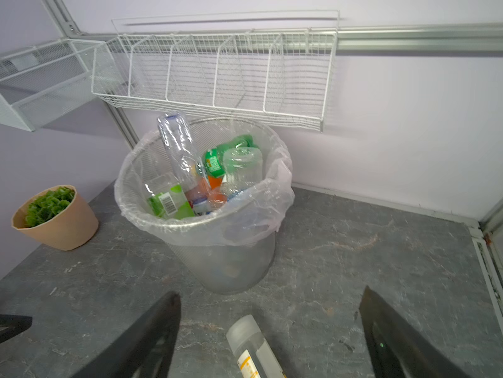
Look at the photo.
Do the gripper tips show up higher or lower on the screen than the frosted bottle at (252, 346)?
Higher
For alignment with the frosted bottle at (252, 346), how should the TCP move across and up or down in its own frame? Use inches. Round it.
1 in to the left, 12 in down
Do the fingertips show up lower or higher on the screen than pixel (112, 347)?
Higher
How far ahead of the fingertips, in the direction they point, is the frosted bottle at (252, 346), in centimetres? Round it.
About 14 cm
